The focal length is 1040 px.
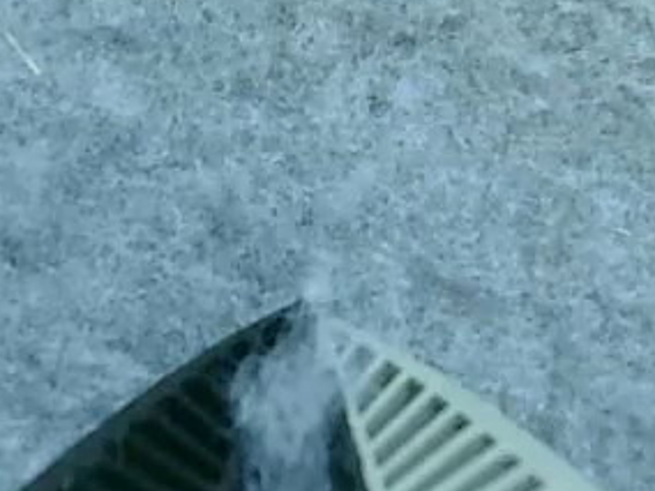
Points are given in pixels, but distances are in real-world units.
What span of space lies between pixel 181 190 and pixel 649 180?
5.8 cm

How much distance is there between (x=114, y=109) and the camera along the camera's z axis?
12.8 cm

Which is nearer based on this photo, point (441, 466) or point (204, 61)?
point (441, 466)

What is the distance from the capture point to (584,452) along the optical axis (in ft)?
0.421

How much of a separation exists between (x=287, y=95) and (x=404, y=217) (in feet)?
0.069

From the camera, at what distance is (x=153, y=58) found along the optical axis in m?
0.127

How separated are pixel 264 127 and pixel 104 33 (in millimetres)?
23

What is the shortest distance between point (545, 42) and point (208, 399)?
0.058 metres

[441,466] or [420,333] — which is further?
[420,333]

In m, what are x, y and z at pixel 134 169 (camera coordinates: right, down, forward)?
(-0.024, -0.009, 0.129)

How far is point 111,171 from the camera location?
12.9 cm

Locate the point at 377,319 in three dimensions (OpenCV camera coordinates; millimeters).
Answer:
(6, 9, 129)

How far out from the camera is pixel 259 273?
12.9cm

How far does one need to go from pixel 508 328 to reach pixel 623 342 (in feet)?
0.047

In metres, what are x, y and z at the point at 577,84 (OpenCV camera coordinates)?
(0.031, -0.020, 0.125)

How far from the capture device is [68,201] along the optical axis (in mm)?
129

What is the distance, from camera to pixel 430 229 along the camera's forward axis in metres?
0.128

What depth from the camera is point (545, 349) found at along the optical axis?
128 mm

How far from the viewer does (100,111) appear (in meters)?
0.128

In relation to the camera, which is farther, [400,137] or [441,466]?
[400,137]

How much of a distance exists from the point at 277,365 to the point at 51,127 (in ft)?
0.131
